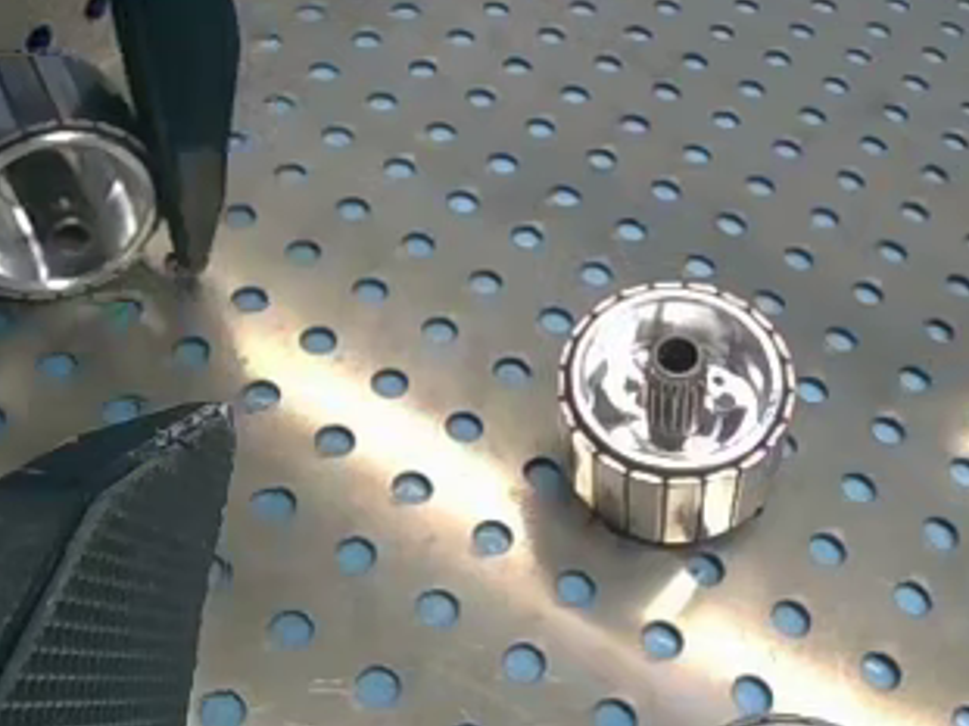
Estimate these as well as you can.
Measured across, the metal roller near x=674, y=372 comes to 0.037 meters.
Along the camera's viewing axis, the metal roller near x=674, y=372 is 0.197 meters out.
